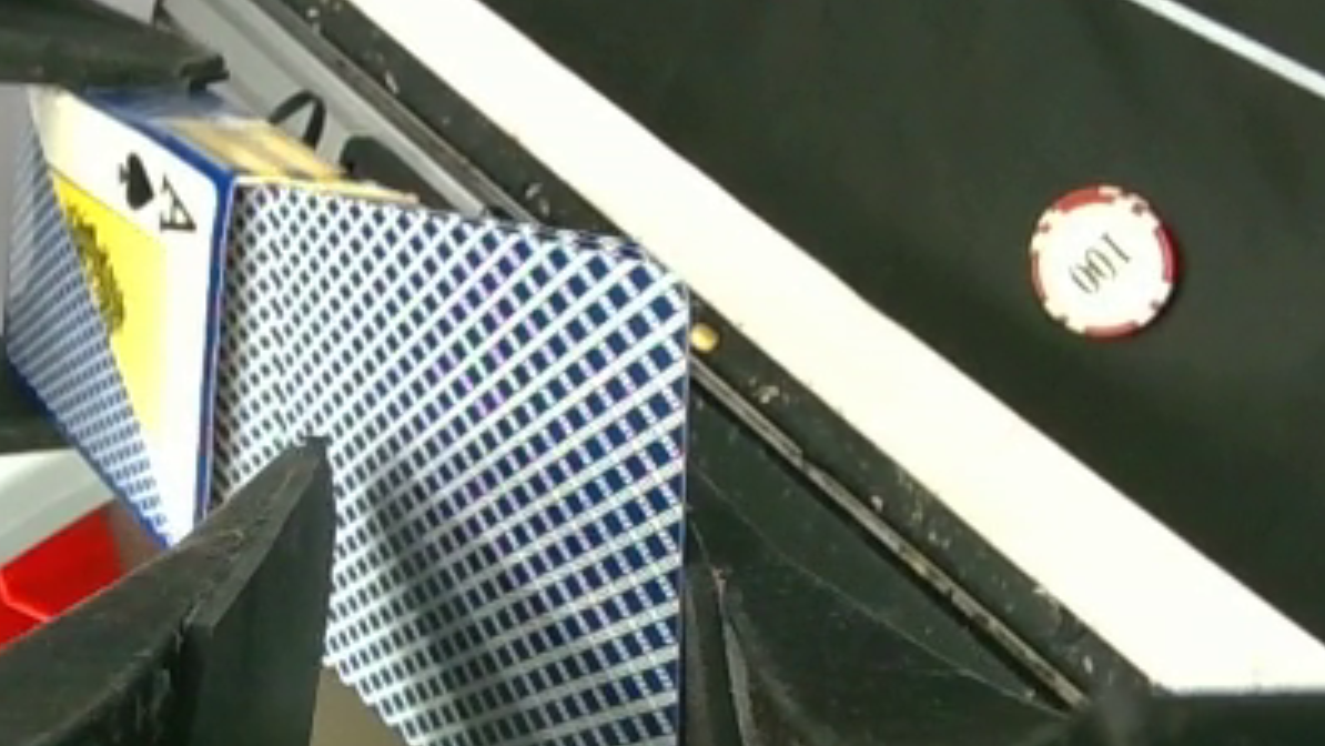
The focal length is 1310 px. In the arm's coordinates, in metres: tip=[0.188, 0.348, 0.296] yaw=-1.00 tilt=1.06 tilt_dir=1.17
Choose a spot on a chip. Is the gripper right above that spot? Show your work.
Chip: at (1100, 248)
Going straight down, the gripper lands at: (481, 476)
Error right in the picture ≈ -0.043 m (measured parallel to the ground, though from here the point appears right of the landing spot)
Error up in the picture ≈ 0.018 m
Picture right, in the arm's axes = (cos(yaw), sin(yaw)) = (cos(-1.00), sin(-1.00)) = (0.540, -0.841)
Picture up, in the arm's axes = (-sin(yaw), cos(yaw)) = (0.841, 0.540)
Move = error right × picture right + error up × picture up = -0.043 × (0.540, -0.841) + 0.018 × (0.841, 0.540) = (-0.008, 0.046) m
Goal = tip + move = (0.188, 0.348) + (-0.008, 0.046) = (0.180, 0.394) m
Distance to move = √((-0.008)² + 0.046²) = 0.047 m
Lined up (within 0.02 m)? 0.047 ≥ 0.02, so no
